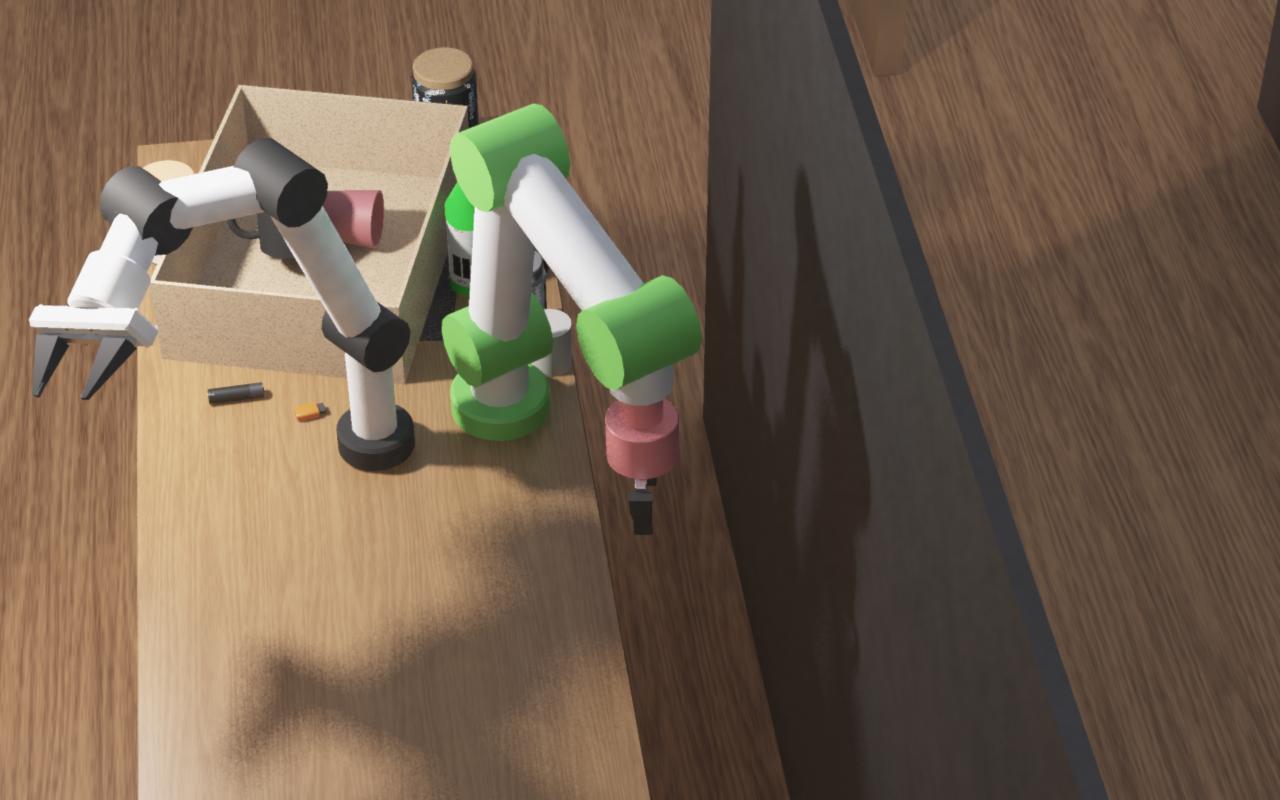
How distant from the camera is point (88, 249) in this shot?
14.233ft

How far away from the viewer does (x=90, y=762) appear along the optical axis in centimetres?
354.7

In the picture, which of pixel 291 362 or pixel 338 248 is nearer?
pixel 338 248

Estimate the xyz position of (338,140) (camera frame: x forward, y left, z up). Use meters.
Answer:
(3.475, 0.391, 0.337)

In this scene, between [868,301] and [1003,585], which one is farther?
[868,301]

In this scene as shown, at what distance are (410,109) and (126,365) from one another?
0.921 metres

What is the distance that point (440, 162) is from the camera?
3474mm

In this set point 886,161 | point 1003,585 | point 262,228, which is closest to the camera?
point 1003,585

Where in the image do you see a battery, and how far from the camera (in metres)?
(235,393), 3.167 metres

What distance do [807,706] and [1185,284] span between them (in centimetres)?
132.2

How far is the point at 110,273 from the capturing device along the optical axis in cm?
272.2

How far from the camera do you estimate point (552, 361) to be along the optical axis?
319.4 centimetres

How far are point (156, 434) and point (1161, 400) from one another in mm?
1647

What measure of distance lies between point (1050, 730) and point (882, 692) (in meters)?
0.703

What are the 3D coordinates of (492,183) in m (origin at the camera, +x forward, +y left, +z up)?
(2.815, 0.155, 0.227)

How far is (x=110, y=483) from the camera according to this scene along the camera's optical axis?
3938mm

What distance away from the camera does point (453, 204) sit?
10.634ft

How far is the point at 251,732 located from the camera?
2801 millimetres
